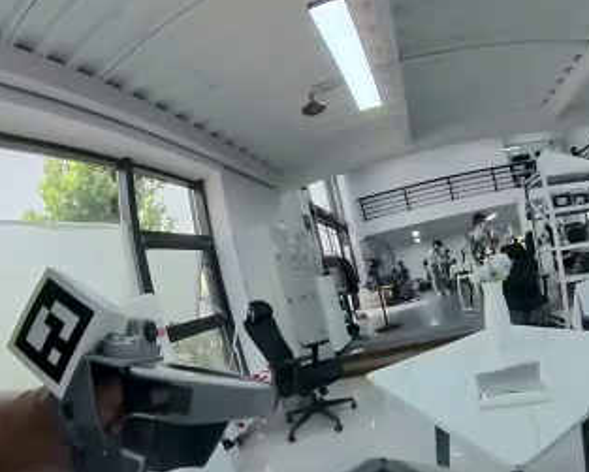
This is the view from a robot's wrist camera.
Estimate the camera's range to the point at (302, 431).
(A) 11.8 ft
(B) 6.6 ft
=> B
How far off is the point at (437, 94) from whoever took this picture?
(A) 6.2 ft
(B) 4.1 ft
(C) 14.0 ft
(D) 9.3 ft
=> D
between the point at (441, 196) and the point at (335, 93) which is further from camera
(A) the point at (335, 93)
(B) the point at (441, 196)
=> B
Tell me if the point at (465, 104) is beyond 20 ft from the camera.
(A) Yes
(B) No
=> B
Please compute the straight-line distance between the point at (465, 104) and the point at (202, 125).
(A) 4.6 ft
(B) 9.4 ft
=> B
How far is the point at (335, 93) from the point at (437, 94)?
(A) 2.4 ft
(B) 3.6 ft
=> B
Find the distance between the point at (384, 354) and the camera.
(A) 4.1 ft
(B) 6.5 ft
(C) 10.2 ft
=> C
